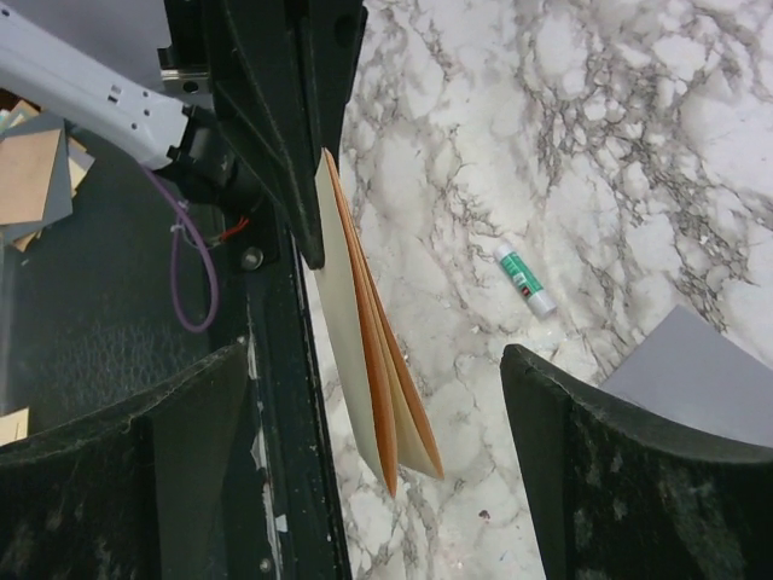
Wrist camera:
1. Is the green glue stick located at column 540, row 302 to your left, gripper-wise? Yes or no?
no
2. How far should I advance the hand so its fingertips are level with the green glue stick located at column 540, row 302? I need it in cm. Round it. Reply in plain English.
That'd be 20 centimeters.
